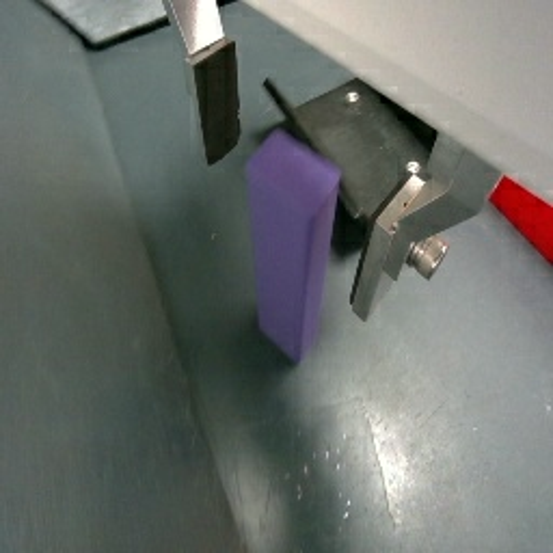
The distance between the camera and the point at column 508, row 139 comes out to 6.4 cm.
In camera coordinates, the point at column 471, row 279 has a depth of 22.2 cm.
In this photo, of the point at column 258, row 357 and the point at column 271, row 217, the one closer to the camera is the point at column 271, row 217.
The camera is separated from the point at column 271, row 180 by 12.6 cm.
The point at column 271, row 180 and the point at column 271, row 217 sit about 1.3 cm from each other.
